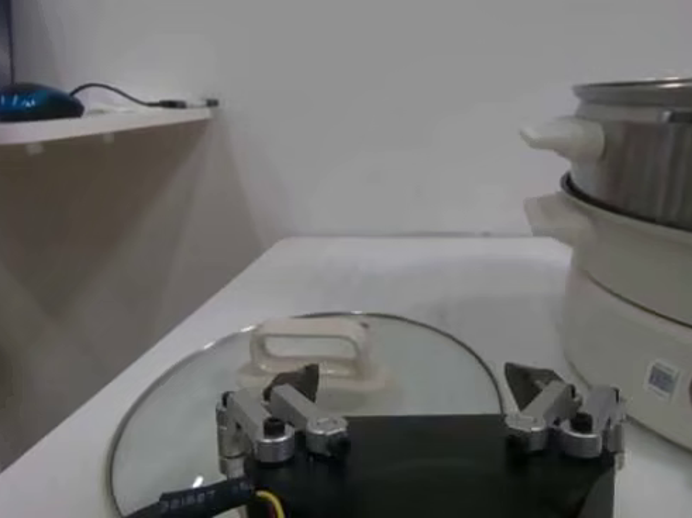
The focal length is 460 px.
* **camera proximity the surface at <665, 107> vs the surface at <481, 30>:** The surface at <665, 107>
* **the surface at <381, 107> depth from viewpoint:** 679 mm
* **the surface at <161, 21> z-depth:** 713 mm
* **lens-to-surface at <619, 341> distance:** 294 mm
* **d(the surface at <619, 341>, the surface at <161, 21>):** 741 mm
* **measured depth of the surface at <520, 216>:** 686 mm
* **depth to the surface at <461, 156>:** 676 mm
